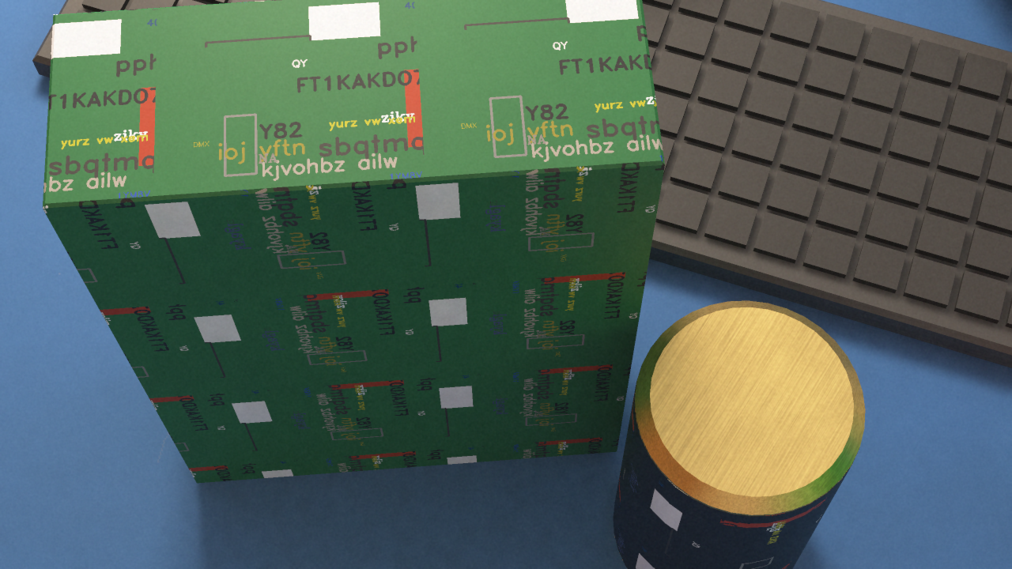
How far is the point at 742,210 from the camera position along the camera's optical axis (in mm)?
601

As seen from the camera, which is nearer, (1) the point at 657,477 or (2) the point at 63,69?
(2) the point at 63,69

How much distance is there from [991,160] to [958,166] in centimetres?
1.4

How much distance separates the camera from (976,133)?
2.020 ft

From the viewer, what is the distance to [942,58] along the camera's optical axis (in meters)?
0.630

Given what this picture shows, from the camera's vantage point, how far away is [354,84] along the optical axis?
400 millimetres

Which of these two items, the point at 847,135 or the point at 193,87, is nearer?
the point at 193,87

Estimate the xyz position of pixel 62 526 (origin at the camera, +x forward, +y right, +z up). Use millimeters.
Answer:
(566, -157, -86)

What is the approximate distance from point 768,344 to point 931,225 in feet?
0.536

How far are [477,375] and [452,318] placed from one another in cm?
4.5

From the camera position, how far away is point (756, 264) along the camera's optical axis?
1.950 ft

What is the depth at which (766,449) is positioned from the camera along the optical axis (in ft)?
1.472

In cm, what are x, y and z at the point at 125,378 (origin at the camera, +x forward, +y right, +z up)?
(59.1, -14.1, -3.5)

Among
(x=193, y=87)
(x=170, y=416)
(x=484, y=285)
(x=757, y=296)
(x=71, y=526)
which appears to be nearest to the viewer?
(x=193, y=87)

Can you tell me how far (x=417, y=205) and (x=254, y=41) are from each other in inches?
2.34

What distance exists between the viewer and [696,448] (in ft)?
1.472

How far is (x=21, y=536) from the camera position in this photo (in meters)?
0.565

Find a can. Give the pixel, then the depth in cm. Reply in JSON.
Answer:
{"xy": [735, 440], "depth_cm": 45.0}
